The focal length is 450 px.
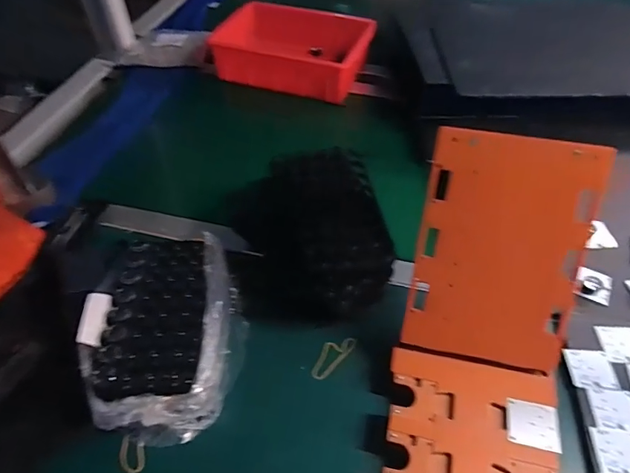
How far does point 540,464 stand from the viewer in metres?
0.42

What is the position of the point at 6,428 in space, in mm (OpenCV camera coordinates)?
(-314, 195, 453)

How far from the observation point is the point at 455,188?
44.5 centimetres

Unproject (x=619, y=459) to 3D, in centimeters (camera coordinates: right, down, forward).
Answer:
(30.3, 22.2, 44.4)

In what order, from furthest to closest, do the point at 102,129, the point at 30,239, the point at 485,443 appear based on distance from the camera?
the point at 102,129, the point at 30,239, the point at 485,443

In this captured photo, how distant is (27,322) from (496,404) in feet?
1.71

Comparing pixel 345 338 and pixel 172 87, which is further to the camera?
pixel 172 87

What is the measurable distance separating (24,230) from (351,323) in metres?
0.42

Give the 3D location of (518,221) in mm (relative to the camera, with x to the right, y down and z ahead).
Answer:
(201, -14, 440)

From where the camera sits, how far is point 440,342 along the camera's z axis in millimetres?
479

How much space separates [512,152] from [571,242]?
10.9cm

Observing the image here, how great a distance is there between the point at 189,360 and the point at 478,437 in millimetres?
300

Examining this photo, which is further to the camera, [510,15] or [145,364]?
[510,15]

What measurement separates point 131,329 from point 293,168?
0.894 feet

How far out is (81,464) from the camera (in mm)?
456

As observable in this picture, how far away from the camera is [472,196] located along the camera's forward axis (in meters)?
0.44

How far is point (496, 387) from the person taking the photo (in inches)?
18.79

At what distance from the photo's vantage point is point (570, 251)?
44.3cm

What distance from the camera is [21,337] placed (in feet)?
1.62

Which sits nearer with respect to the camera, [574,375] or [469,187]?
[469,187]

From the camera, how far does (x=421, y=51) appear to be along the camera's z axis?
767mm

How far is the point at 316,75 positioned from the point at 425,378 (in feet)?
1.88

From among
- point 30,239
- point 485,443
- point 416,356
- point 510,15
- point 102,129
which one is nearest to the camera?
point 485,443
